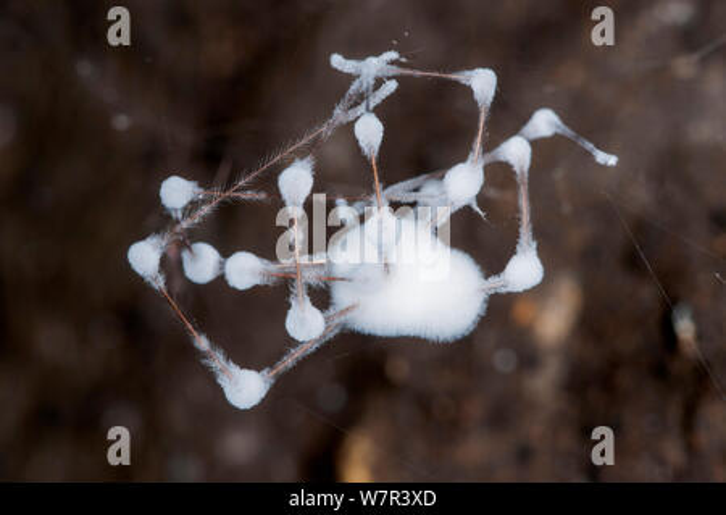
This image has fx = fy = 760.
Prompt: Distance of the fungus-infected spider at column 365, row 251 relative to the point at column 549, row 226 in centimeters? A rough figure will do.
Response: Roughly 1 centimeter.

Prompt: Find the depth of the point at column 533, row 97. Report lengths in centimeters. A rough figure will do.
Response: Roughly 4 centimeters.

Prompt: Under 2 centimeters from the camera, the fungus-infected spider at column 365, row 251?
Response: No.

